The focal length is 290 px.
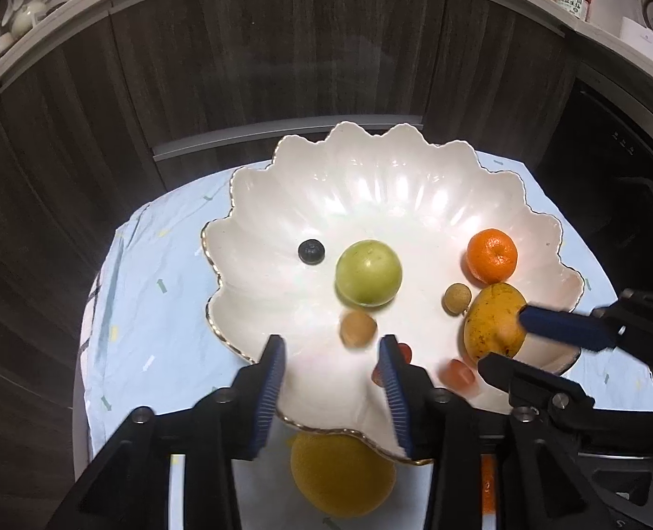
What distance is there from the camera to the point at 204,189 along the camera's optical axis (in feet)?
0.992

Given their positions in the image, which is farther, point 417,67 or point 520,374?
point 417,67

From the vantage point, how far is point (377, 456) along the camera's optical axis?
0.390ft

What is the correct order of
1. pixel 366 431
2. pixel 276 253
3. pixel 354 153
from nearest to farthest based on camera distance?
pixel 366 431 < pixel 276 253 < pixel 354 153

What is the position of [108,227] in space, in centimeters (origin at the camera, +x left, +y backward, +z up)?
(57.5, -59.0, 10.2)

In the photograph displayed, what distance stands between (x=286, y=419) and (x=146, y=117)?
56.8 cm

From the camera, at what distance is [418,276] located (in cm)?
23.3

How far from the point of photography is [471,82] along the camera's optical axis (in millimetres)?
468

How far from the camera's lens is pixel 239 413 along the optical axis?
0.075m

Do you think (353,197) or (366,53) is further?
(366,53)

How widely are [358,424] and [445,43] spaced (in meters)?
0.612

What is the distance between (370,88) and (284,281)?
45.2 cm

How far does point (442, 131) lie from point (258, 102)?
0.410m

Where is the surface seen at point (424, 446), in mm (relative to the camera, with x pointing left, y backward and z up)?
(-27, -63, -49)

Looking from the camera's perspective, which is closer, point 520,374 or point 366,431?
point 520,374

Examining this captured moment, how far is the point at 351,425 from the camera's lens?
0.127 meters

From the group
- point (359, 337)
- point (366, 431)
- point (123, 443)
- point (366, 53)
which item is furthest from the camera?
point (366, 53)

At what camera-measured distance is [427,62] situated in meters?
0.431

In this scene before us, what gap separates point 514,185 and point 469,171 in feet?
0.162

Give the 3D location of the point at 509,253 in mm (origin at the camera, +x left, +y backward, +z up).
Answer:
(-150, -201, 10)

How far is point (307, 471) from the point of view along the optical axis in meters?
0.115

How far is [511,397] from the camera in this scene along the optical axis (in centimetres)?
9.0

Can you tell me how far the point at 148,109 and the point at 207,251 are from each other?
0.454 meters
